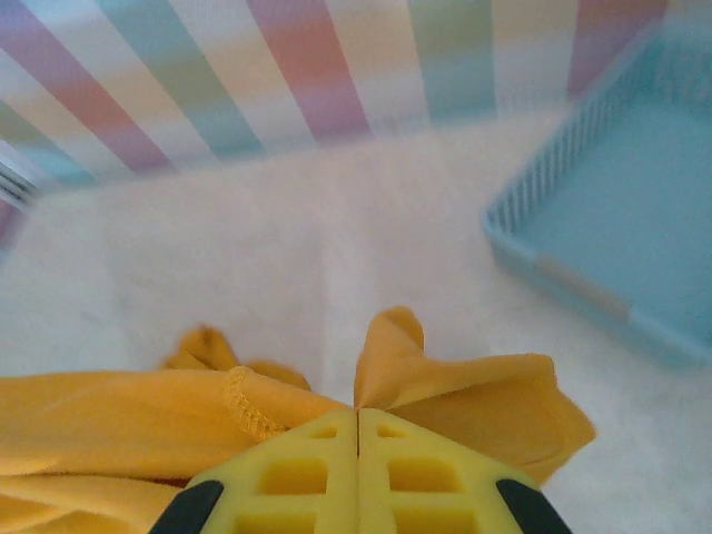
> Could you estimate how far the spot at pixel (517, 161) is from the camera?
0.524 m.
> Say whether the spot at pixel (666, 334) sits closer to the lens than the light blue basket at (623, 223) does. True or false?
True.
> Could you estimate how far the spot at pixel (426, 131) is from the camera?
0.592 m.
